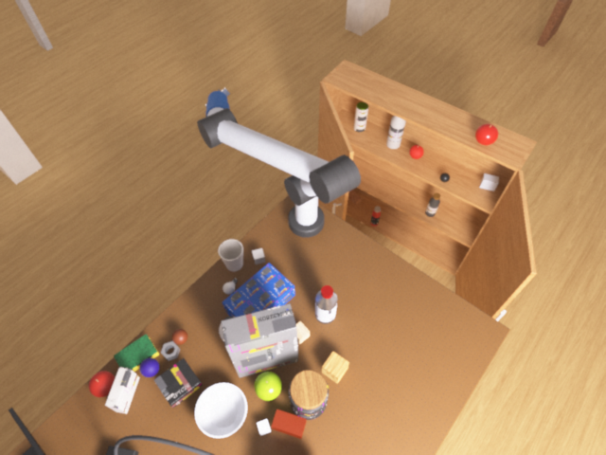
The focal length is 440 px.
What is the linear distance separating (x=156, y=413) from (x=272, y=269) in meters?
0.447

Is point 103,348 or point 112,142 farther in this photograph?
point 112,142

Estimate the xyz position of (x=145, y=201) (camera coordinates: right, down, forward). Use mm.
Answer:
(-864, -143, 2432)

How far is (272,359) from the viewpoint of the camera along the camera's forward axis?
105.6 centimetres

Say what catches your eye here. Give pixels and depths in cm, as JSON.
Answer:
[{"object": "block", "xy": [289, 424], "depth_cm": 100.8}, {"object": "cup", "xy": [232, 252], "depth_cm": 127.3}, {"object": "box", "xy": [259, 293], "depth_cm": 116.3}, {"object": "bottle", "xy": [326, 305], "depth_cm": 109.0}]

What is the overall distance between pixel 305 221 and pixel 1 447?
1558 mm

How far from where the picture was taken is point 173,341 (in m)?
1.128

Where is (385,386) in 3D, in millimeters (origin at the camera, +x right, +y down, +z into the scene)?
(203, 389, 1088)

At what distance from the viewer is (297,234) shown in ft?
4.347

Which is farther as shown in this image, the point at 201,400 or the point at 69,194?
the point at 69,194

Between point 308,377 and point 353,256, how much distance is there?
41.8 cm

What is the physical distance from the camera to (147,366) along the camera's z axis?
42.23 inches

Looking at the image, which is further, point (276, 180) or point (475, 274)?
point (276, 180)

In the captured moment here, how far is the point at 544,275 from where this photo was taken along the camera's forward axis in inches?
85.30

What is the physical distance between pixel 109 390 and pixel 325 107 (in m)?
1.268

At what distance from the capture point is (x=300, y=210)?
126.2cm

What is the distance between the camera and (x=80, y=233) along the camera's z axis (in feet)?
7.598

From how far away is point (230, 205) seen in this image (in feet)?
7.924
